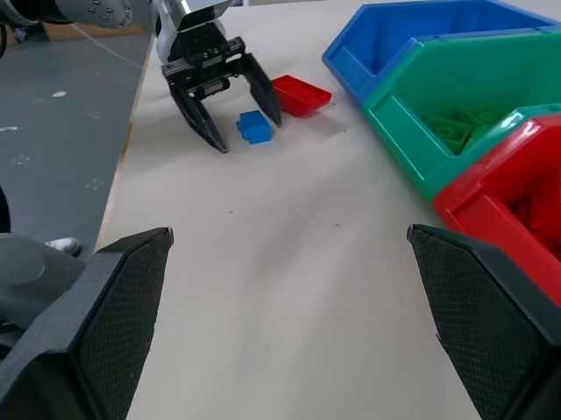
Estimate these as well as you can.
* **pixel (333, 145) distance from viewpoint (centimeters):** 30.2
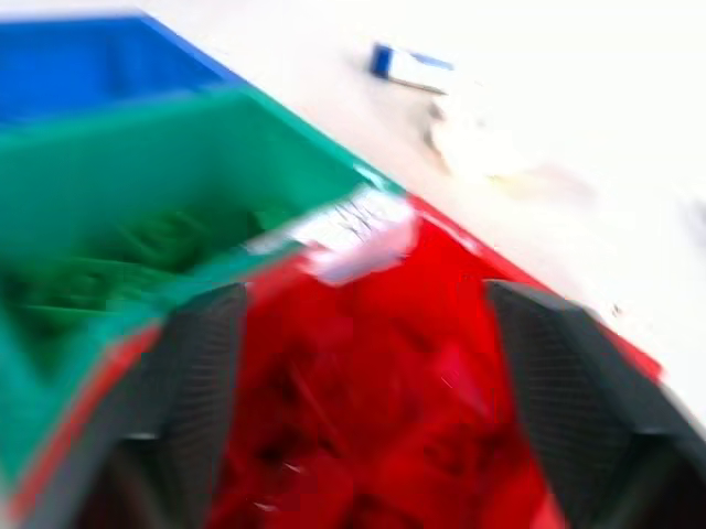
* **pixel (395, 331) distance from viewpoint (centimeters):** 19.0
